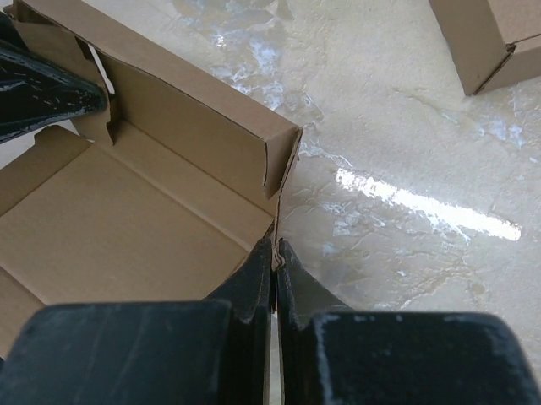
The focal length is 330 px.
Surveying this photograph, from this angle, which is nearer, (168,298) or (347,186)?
(168,298)

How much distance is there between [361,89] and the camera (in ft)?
0.72

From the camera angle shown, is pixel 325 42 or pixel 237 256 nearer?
pixel 237 256

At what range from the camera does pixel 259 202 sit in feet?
0.62

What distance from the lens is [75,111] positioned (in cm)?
17.3

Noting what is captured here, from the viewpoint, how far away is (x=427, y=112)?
0.21 meters

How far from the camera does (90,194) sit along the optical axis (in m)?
0.19

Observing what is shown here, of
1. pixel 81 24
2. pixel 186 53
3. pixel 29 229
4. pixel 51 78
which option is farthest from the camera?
pixel 186 53

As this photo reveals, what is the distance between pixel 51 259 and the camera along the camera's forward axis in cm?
17.5

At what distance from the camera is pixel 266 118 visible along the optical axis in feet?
0.39

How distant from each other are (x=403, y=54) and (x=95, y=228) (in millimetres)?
217

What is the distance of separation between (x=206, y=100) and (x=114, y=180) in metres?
0.11

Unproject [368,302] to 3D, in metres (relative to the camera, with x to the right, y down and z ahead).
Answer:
(0.057, 0.059, 0.208)

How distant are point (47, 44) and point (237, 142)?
0.10 metres

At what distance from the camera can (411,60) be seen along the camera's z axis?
21.4 centimetres

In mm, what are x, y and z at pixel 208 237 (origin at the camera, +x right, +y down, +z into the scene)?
(-38, 17, 184)

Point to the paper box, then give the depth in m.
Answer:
(144, 203), 0.189 m

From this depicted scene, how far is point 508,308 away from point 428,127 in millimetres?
117
